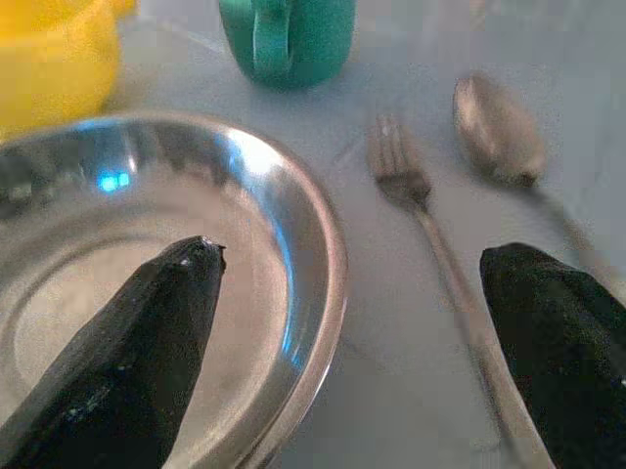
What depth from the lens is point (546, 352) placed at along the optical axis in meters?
0.071

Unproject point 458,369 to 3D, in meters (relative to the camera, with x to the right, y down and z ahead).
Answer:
(0.048, 0.047, 0.131)

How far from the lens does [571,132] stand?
0.221 m

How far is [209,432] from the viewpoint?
0.115 m

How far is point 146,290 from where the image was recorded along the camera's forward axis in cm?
6.9

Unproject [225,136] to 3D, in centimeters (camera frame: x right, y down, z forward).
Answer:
(-3.7, -4.0, 17.0)

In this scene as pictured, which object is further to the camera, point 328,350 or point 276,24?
point 276,24

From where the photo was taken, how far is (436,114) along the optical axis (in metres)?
0.230

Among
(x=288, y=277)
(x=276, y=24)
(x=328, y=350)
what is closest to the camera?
(x=328, y=350)

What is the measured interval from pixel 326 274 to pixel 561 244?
0.344 ft

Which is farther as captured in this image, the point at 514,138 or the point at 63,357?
the point at 514,138

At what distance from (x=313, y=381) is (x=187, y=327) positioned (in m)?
0.044

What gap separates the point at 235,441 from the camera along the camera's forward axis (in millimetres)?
109

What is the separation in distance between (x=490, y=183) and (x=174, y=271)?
0.161 metres

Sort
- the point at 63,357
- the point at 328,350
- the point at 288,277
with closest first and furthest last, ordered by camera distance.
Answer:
the point at 63,357
the point at 328,350
the point at 288,277

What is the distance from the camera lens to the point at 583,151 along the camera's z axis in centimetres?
20.8

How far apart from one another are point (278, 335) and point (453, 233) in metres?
0.086

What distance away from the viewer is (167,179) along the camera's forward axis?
0.180 meters

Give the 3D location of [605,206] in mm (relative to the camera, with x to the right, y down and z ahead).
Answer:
(134, -10, 180)

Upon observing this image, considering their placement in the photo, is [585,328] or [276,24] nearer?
[585,328]

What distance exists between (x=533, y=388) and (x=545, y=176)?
0.149 metres

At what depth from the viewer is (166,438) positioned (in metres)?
0.070
